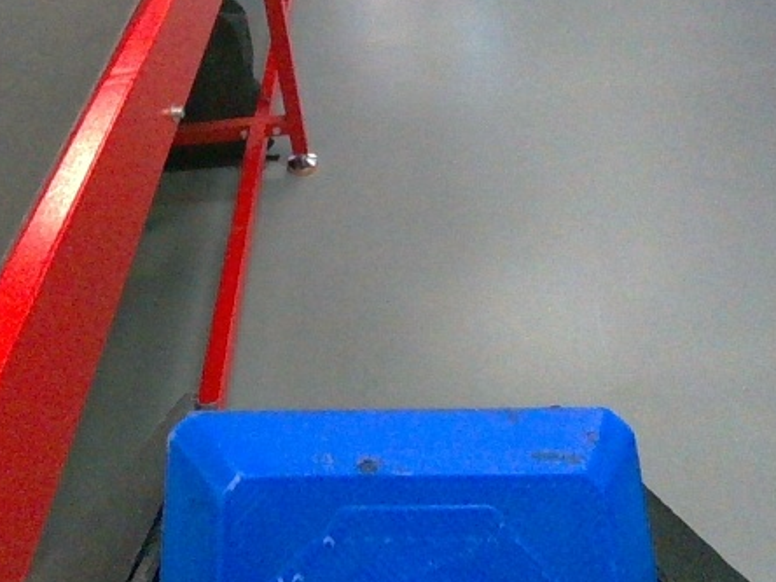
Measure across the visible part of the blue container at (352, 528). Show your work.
Actual span ~ 4.4 cm
Edge pixels: (165, 528), (647, 528)
Apparent span = 647 - 165 = 482 px
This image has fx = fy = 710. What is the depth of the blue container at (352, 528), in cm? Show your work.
Depth = focal length * actual span / apparent span = 710 * 4.4 / 482 = 6.5 cm
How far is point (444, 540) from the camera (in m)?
0.061
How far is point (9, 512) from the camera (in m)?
0.368
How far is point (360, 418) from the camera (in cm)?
7.1
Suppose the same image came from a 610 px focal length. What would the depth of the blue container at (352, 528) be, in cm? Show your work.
Depth = focal length * actual span / apparent span = 610 * 4.4 / 482 = 5.6 cm
